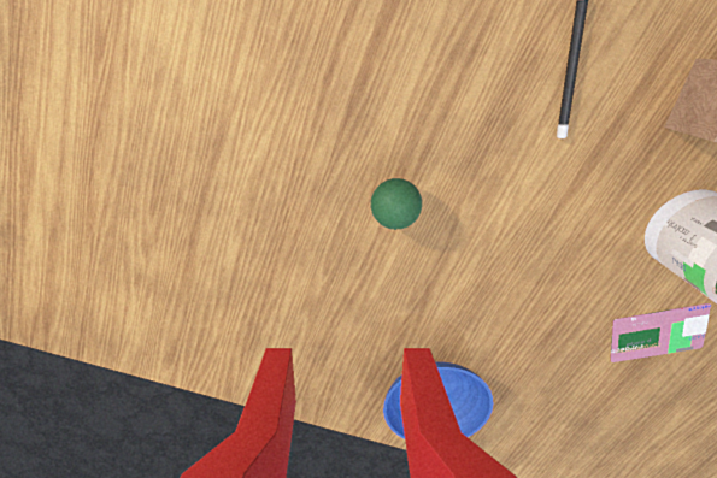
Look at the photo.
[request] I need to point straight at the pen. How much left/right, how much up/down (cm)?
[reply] right by 15.6, up by 6.8
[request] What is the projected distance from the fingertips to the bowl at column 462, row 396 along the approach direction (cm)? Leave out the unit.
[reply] 22.9
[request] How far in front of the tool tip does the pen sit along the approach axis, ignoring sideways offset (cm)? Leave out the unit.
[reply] 23.1
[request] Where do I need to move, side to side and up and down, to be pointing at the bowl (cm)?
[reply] right by 12.1, down by 25.1
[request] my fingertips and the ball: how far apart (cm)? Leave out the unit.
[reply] 20.3
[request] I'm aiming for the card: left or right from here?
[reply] right
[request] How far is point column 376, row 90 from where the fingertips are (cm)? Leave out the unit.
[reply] 24.2
